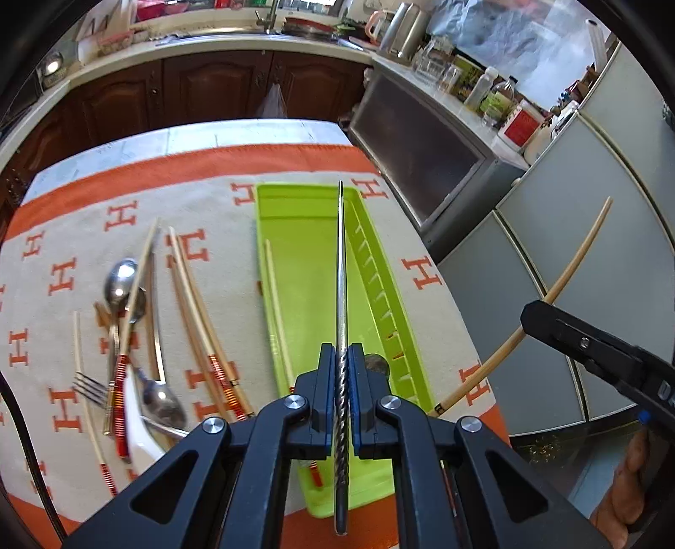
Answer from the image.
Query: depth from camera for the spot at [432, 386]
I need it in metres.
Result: Roughly 0.243 m from the viewpoint.
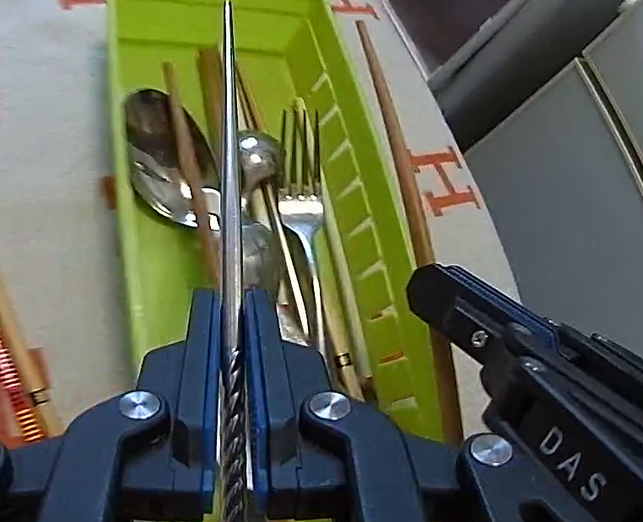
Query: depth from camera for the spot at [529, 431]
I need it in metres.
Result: Roughly 0.107 m from the viewpoint.
